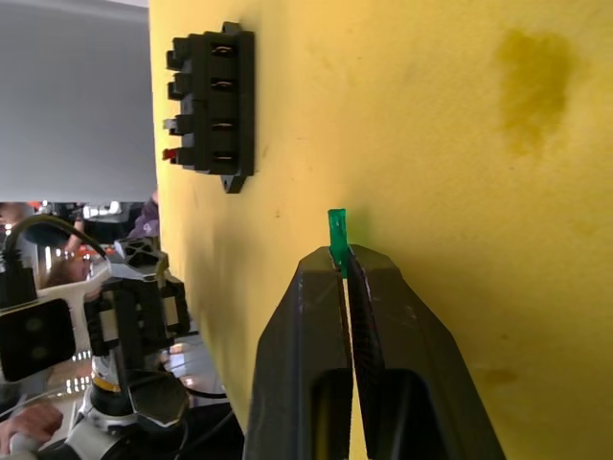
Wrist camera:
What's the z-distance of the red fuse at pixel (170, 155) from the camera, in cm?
Maybe 17.9 centimetres.

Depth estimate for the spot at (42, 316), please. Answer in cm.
Maybe 21.5 centimetres.

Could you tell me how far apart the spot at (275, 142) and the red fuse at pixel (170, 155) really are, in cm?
Straight line: 5.8 centimetres.

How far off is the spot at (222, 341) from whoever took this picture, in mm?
It's roughly 260 millimetres from the lens.

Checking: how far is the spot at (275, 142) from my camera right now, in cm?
Estimated at 15.4 centimetres.

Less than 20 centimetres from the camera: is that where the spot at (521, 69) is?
Yes.

